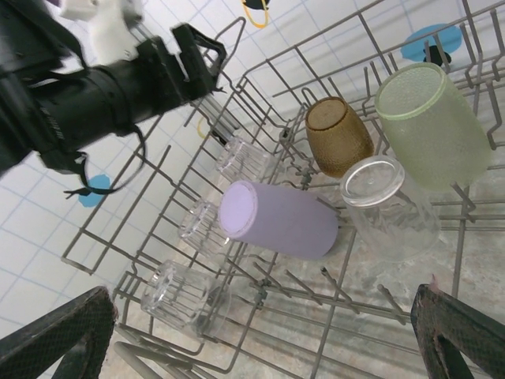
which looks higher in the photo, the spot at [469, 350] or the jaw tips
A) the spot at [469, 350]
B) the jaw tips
B

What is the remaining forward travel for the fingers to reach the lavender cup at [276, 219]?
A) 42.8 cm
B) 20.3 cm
B

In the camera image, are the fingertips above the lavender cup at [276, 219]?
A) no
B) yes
A

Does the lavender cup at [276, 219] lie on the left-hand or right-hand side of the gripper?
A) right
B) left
A

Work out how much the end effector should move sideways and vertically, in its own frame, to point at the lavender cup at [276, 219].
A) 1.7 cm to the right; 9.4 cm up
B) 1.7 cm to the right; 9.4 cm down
B

